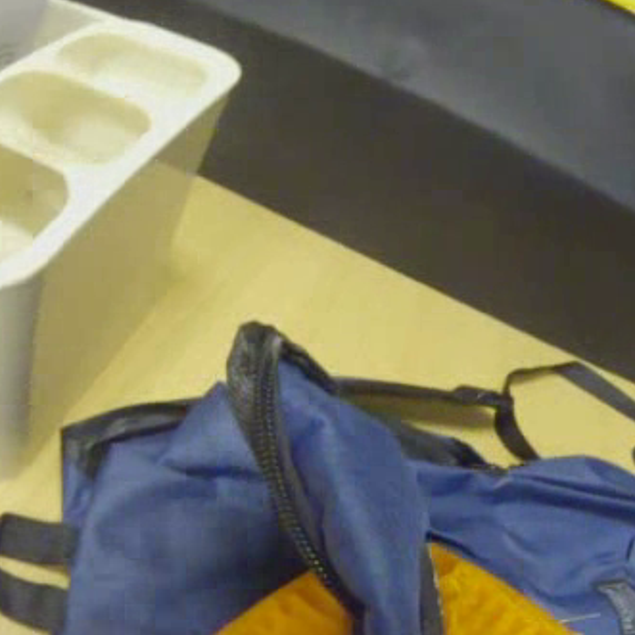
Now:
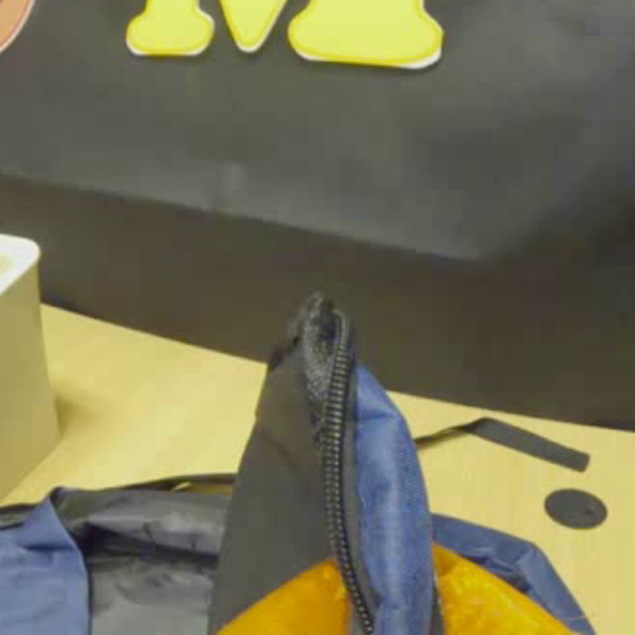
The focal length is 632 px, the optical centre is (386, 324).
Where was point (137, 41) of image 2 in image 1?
out of view
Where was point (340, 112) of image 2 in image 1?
[553, 30]
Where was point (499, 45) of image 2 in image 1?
out of view
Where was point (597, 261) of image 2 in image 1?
out of view
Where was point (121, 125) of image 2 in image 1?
out of view
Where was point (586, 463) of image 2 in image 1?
out of view
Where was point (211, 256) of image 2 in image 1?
[345, 129]
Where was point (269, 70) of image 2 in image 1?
out of view
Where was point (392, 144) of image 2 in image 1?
[597, 80]
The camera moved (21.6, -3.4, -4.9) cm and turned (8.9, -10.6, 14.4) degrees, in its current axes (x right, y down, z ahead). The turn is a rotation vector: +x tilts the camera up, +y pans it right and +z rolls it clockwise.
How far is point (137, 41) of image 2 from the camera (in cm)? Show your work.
Match in image 1: out of view, so can't triangulate
Estimated depth ≈ 59.5 cm
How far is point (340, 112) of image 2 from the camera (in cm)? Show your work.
Match in image 1: (553, 30)
Lens distortion: too large to triangulate
Estimated depth ≈ 55.3 cm
